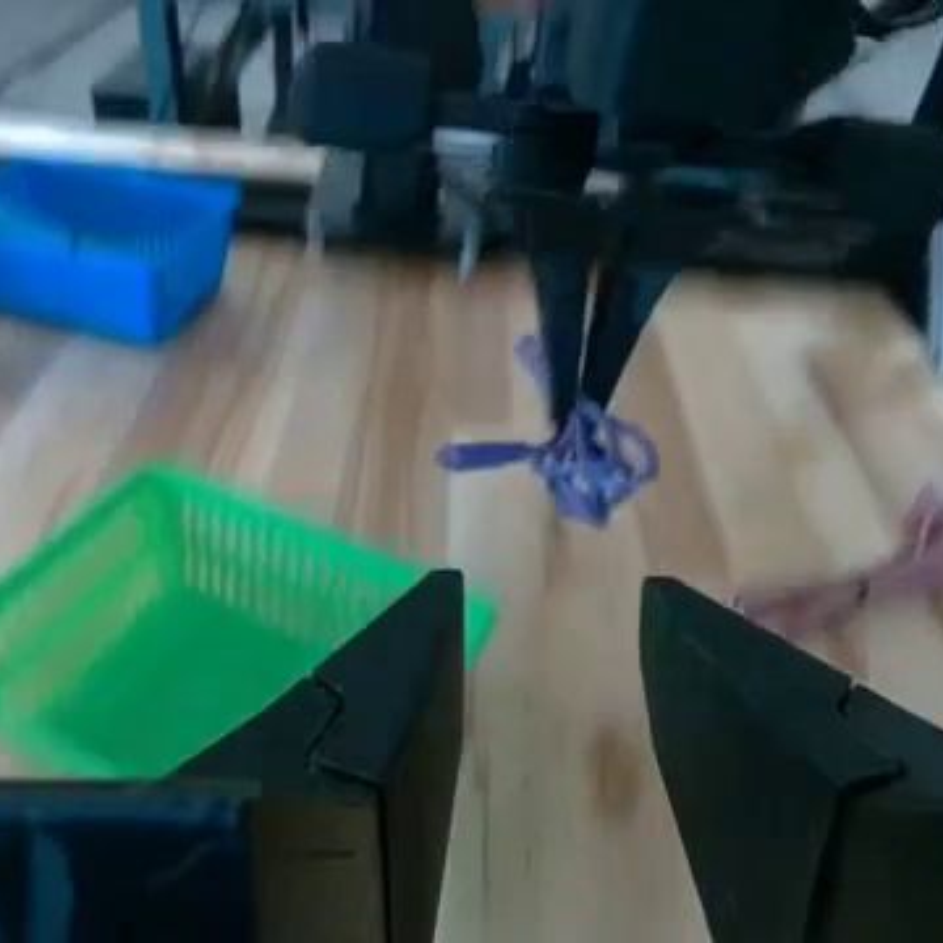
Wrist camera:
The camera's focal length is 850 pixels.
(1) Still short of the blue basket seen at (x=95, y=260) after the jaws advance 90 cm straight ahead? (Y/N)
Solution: N.
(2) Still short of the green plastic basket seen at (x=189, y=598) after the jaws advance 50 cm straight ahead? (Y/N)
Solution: N.
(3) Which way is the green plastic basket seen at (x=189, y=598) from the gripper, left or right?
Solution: It's left for the green plastic basket seen at (x=189, y=598).
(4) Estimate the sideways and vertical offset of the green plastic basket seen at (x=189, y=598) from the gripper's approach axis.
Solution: The alignment correction needed for the green plastic basket seen at (x=189, y=598) in the gripper's frame is 5 in left and 4 in down.
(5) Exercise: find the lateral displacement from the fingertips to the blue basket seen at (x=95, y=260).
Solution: Approximately 9 in left.
